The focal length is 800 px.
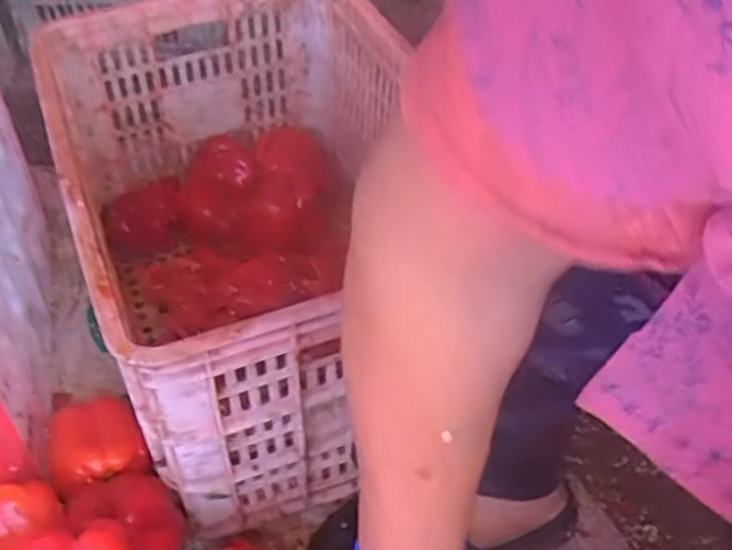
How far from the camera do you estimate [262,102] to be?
3.364 feet

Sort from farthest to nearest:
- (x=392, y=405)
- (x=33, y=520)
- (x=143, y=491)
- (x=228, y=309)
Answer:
(x=228, y=309)
(x=143, y=491)
(x=33, y=520)
(x=392, y=405)

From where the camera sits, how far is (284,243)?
35.71 inches

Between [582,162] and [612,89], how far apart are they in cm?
3.1

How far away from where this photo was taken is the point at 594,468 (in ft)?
2.634

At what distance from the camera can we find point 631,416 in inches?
17.00

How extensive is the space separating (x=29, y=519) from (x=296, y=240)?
1.394 ft

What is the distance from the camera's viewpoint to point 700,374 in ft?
1.356

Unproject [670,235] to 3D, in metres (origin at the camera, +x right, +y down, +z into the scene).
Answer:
(0.109, -0.014, 0.305)

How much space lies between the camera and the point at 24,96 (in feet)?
3.922

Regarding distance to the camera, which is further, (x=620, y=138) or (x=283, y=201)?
(x=283, y=201)

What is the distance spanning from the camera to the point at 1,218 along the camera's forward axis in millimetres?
789

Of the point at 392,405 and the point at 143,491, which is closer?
the point at 392,405

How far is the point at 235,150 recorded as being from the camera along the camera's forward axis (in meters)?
0.965

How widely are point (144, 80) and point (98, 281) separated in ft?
1.391

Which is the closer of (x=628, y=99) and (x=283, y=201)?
(x=628, y=99)

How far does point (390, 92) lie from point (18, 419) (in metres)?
0.497

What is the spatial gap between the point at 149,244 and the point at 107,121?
0.155 m

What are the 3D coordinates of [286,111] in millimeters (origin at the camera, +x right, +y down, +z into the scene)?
(-106, -212, 1045)

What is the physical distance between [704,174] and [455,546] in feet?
0.760

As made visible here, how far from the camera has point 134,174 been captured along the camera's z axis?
100.0cm

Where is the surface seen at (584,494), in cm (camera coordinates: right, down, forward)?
(20.9, 21.3, 78.7)

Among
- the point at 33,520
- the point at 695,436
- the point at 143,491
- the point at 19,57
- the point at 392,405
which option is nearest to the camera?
the point at 392,405
